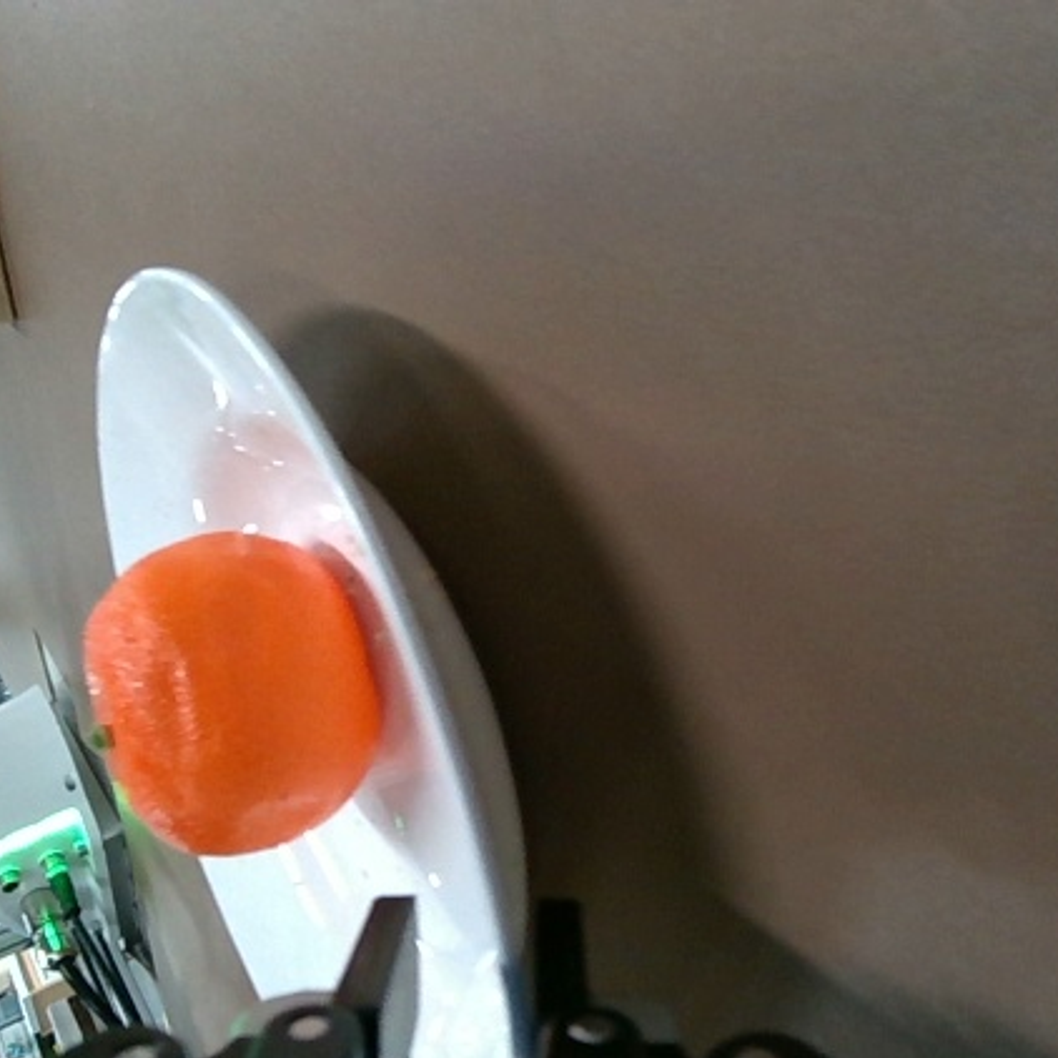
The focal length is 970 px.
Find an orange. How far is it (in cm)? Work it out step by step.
Position in the image: (224, 650)
Edge pixels: (189, 541), (279, 844)
Size in the image = √((279 - 189)² + (844 - 541)²) = 316 px
Physical size ≈ 6.4 cm
Distance = focal length · physical size / size in the image = 970 · 6.4 / 316 = 19.6 cm
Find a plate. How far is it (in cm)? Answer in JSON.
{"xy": [214, 439], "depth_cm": 22.2}
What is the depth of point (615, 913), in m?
0.18
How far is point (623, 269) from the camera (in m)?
0.14
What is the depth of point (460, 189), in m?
0.16
